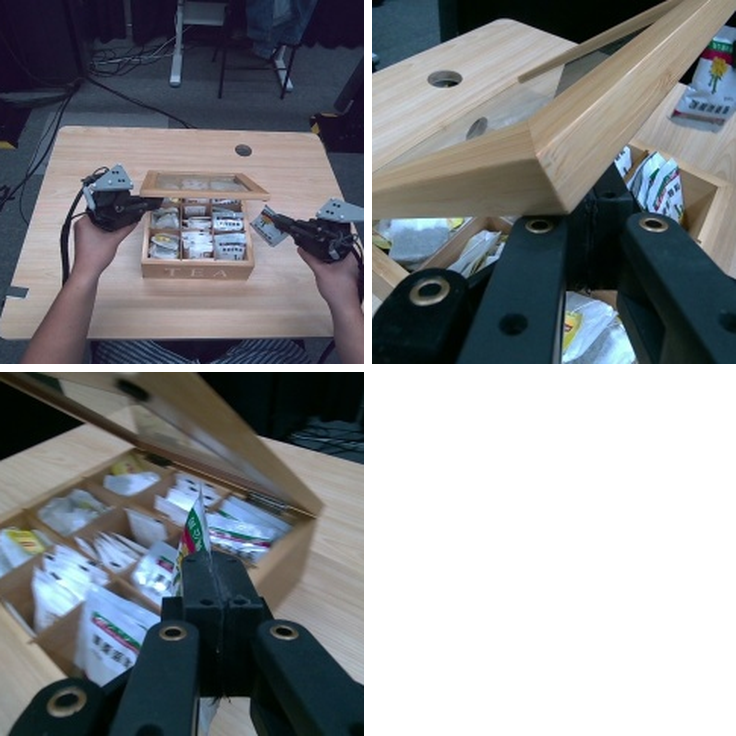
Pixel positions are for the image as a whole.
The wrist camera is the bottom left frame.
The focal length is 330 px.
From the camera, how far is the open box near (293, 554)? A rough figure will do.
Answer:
Approximately 26 cm.
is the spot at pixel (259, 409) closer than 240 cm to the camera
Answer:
Yes.
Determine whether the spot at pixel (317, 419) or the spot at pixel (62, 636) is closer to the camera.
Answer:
The spot at pixel (62, 636).
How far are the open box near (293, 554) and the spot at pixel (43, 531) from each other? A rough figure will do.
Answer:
Approximately 22 cm.
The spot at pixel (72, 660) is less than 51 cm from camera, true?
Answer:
Yes.
